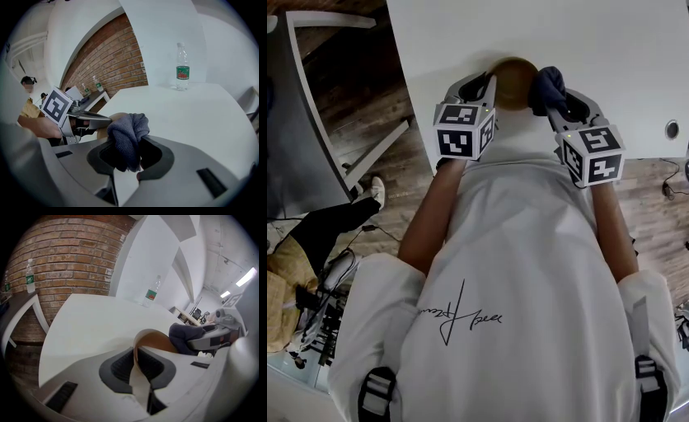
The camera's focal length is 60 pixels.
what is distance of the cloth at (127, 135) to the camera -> Approx. 8.5 cm.
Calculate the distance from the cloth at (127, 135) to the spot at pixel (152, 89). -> Approx. 33.6 cm.
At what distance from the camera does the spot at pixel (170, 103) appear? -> Approx. 22.4 cm.
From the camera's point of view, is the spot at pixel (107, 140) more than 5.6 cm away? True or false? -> True.
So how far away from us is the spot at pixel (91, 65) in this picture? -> Approx. 63.8 cm.
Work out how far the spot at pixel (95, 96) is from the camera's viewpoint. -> Approx. 71.5 cm.
